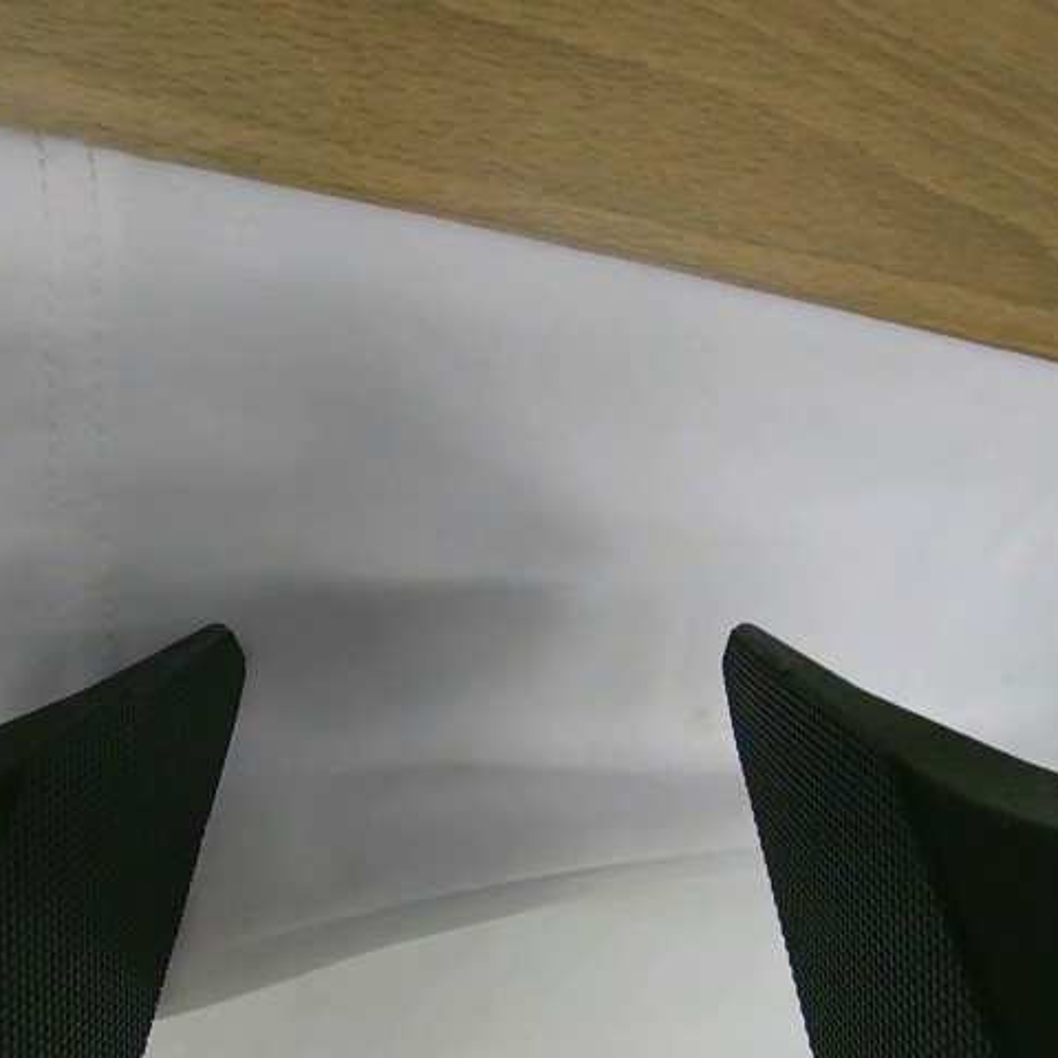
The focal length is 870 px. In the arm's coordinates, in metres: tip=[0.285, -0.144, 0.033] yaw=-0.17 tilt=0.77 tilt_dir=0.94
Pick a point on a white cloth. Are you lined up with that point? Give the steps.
White cloth: pixel (479, 479)
Going straight down, the gripper lands at: (440, 618)
Error right in the image ≈ 0.009 m
Error up in the image ≈ 0.027 m
Image right, in the arm's axes = (cos(yaw), sin(yaw)) = (cos(-0.17), sin(-0.17)) = (0.986, -0.169)
Image up, in the arm's axes = (-sin(yaw), cos(yaw)) = (0.169, 0.986)
Move = error right · image right + error up · image up = 0.009 · (0.986, -0.169) + 0.027 · (0.169, 0.986) = (0.013, 0.025) m
New position = tip + move = (0.285, -0.144) + (0.013, 0.025) = (0.298, -0.119) m
Distance to move = √(0.013² + 0.025²) = 0.028 m
Lined up (within 0.02 m)? 0.028 ≥ 0.02, so no
